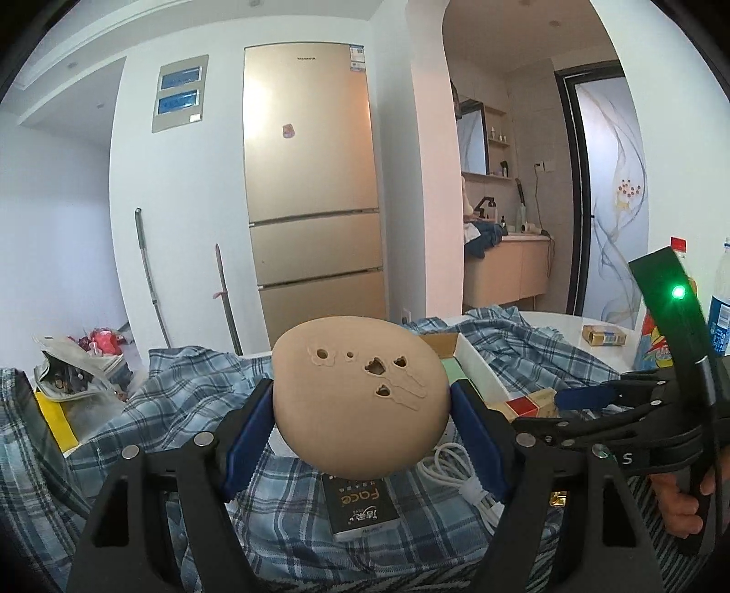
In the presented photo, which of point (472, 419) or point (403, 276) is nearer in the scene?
point (472, 419)

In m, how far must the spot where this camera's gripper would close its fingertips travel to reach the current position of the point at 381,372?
0.012

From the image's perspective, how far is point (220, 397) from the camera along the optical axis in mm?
310

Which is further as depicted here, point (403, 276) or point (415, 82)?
point (403, 276)

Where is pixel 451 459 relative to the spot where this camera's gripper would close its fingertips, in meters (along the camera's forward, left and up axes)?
(0.078, -0.075, -0.096)

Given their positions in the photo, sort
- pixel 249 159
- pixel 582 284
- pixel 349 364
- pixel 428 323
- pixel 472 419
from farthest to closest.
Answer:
pixel 582 284 > pixel 249 159 > pixel 428 323 > pixel 349 364 > pixel 472 419

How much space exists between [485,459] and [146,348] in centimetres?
191.3

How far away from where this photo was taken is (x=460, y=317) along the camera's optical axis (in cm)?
57.2

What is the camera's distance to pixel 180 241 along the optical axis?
4.231 feet

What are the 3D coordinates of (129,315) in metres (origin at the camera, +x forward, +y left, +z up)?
(1.268, 1.438, -0.049)

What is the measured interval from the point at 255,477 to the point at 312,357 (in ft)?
0.582

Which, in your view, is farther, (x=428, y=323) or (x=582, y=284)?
(x=582, y=284)

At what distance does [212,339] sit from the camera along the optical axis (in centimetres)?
149.8

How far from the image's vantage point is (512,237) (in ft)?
4.707

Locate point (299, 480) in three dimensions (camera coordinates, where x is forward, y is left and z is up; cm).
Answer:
(21.2, 5.8, -15.4)

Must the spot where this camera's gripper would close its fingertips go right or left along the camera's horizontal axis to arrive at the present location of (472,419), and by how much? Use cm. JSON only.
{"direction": "right", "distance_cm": 4.0}

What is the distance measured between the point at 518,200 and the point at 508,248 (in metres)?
0.817

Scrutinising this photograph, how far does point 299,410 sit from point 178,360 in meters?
0.351

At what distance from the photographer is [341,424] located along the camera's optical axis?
0.333 ft

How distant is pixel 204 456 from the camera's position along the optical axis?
6.5 centimetres

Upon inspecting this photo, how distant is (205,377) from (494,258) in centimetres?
149.7

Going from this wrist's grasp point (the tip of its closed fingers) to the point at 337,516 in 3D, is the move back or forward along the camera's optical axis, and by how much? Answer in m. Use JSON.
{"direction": "forward", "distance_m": 0.029}

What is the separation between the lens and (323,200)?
102.0 centimetres

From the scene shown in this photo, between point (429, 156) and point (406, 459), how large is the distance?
1368 millimetres

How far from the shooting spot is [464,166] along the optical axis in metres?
1.807

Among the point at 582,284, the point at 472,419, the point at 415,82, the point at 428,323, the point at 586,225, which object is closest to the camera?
the point at 472,419

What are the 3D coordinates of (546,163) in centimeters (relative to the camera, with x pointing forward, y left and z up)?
(157.6, -137.1, 108.8)
